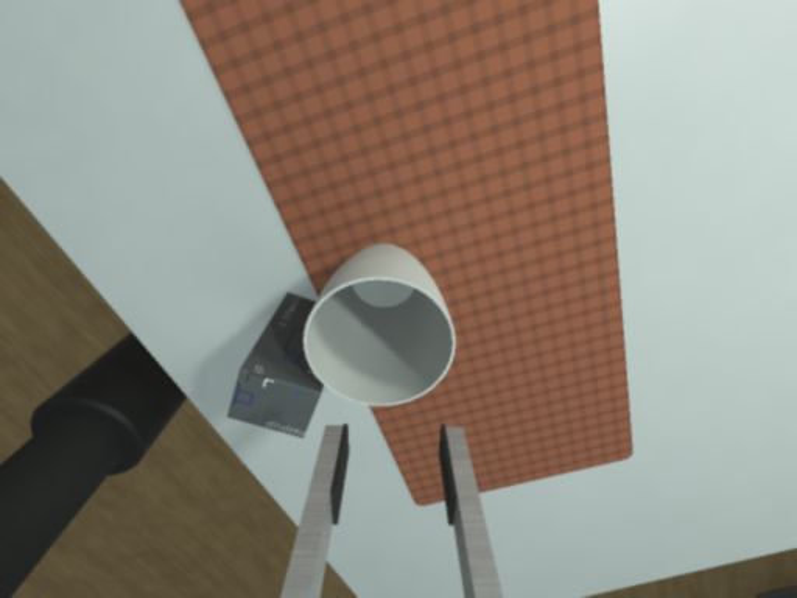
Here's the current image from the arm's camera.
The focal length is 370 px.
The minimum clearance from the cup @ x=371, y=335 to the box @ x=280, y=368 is 5 millimeters.
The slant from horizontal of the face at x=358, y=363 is 85°.
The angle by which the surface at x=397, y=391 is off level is 89°.
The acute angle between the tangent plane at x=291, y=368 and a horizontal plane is 90°.
